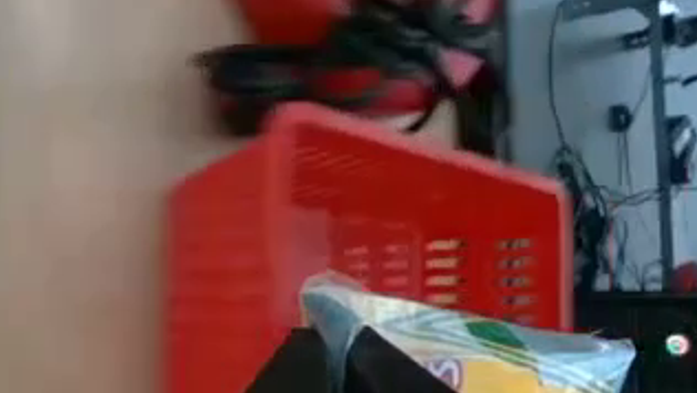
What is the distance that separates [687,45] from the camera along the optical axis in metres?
2.660

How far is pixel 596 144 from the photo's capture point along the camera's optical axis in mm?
2691

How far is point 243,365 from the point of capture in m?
0.159

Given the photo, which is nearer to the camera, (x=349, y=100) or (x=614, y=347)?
(x=614, y=347)

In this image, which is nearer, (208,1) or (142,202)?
(142,202)

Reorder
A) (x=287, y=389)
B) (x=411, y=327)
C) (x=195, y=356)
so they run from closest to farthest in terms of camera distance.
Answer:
(x=287, y=389) < (x=411, y=327) < (x=195, y=356)

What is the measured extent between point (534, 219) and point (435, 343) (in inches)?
6.25

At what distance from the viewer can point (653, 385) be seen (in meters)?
2.074

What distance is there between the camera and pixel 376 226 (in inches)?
10.26

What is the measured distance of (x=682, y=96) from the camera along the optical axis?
2601 mm

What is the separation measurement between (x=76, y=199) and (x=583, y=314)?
7.265 ft

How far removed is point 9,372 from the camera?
0.520 feet

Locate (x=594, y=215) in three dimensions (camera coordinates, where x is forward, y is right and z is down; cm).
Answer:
(253.2, 81.8, 6.8)

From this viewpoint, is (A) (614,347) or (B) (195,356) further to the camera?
(B) (195,356)

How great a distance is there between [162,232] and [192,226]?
0.068ft

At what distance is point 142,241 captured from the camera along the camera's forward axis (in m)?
0.192

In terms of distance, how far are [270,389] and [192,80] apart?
0.484 feet

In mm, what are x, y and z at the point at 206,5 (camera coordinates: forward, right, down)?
(219, -44, -58)

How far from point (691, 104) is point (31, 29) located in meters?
2.703

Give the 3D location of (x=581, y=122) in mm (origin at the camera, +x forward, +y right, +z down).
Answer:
(2593, 788, -250)

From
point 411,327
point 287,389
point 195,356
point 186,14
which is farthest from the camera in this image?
point 186,14

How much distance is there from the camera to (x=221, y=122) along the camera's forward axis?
0.717 feet

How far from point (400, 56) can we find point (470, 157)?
0.122 ft
